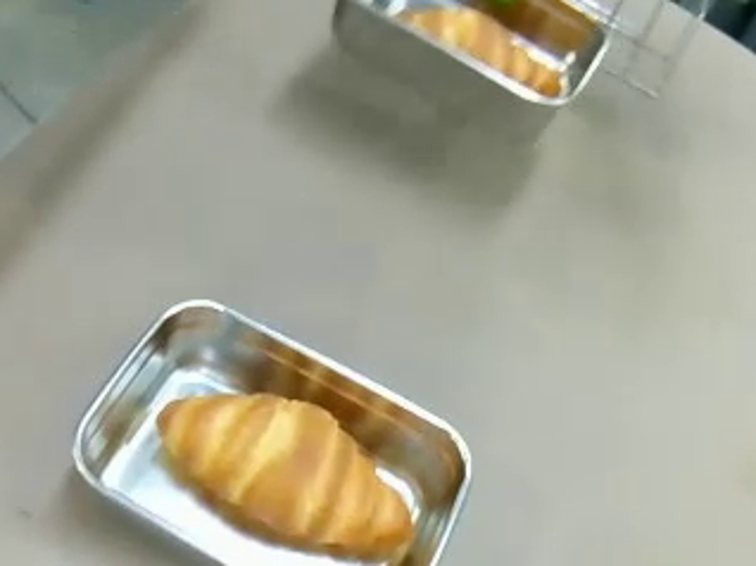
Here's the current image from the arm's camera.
Which is nearer to us in this shot, the brown croissant at pixel (460, 27) or the tray at pixel (200, 348)? Tell me briefly.

the tray

how big is the tray at pixel (200, 348) lengthwise
(Unit: cm) A rough figure will do. Answer in a sentence.

It's about 19 cm long.

Judging by the image, how wide do you think the tray at pixel (200, 348) is, in cm? A rough figure will do. Answer in a sentence.

It measures about 12 cm.

If I'm looking through this camera, how far away is the ridged golden-brown oval croissant at pixel (269, 460), in cm? A rough figure will do. Tell me briefly.

Approximately 44 cm.

